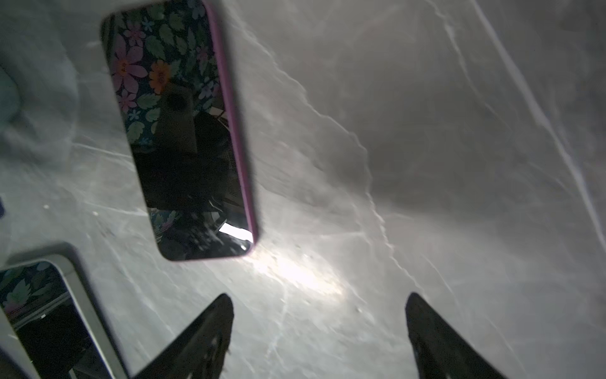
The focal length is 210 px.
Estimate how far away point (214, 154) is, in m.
0.13
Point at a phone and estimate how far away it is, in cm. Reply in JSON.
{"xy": [165, 54], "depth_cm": 12.5}
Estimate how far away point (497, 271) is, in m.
0.14
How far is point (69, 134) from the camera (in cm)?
14.8
